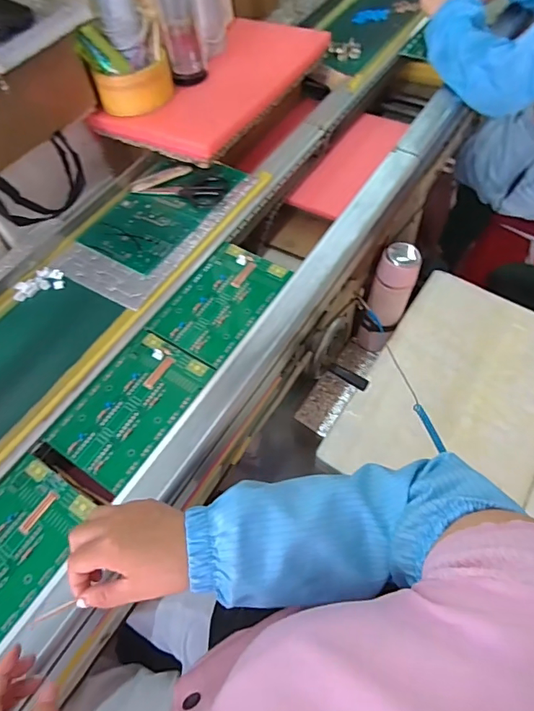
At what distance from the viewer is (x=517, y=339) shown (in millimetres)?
804

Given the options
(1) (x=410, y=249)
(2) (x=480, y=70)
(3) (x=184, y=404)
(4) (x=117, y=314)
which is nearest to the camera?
(3) (x=184, y=404)

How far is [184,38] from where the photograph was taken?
29.11 inches

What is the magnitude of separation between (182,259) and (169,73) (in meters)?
0.34

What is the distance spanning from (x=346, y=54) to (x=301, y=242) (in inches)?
16.32

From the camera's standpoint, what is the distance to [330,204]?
0.80 m

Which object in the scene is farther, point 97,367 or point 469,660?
point 97,367

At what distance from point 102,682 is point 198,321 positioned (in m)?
0.45

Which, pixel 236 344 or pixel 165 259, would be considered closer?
pixel 236 344

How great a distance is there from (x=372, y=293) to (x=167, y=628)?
584 millimetres

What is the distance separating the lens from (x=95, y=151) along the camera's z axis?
2.742ft

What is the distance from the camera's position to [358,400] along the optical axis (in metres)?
0.77

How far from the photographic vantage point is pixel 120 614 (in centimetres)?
54.4

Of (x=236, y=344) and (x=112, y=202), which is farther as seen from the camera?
(x=112, y=202)

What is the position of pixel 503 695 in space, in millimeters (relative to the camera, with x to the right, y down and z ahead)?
(96, 139, 195)

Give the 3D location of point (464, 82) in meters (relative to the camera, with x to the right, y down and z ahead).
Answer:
(0.332, -0.461, 0.780)

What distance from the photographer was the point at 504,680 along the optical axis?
0.652 feet

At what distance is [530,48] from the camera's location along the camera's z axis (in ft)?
2.30

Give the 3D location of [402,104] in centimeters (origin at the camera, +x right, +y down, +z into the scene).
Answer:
(27.8, -51.8, 95.3)

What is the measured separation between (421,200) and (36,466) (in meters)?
0.81

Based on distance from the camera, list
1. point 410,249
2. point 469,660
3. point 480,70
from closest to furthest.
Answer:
point 469,660, point 410,249, point 480,70

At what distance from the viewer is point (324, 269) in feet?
2.02

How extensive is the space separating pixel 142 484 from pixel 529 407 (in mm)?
605
